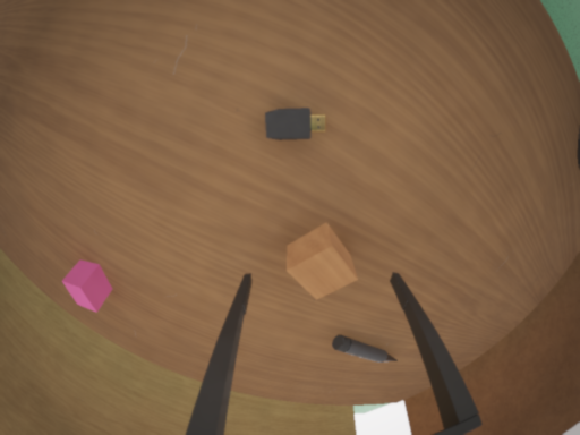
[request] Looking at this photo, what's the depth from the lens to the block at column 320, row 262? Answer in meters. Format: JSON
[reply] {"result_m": 0.115}
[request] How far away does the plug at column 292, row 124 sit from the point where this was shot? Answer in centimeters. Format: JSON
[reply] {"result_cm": 9.6}
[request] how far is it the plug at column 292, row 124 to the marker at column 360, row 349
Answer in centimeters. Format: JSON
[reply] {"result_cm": 20.1}
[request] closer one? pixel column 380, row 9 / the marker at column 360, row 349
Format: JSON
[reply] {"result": "pixel column 380, row 9"}
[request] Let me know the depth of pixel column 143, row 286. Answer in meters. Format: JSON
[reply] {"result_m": 0.164}
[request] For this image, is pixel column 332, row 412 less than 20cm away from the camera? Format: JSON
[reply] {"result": false}
